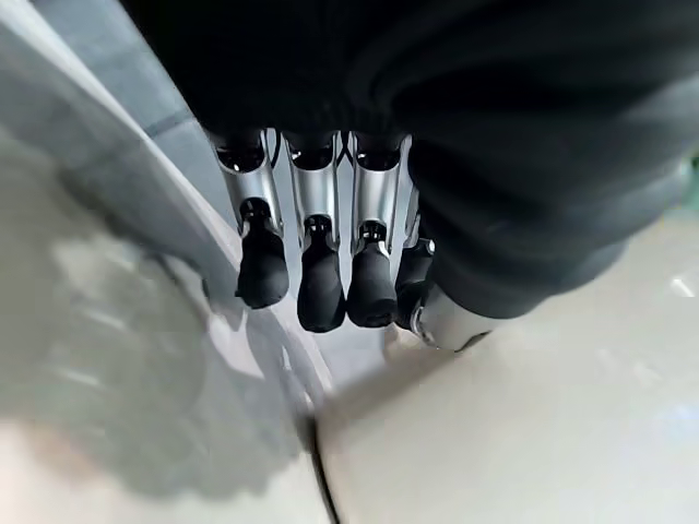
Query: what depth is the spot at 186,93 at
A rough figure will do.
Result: approximately 7 cm
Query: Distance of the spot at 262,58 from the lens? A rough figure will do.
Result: approximately 6 cm
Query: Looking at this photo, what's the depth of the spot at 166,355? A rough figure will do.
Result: approximately 8 cm
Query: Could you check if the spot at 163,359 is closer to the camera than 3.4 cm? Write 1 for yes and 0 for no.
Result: 0
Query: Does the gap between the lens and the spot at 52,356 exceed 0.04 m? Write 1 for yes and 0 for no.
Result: 1
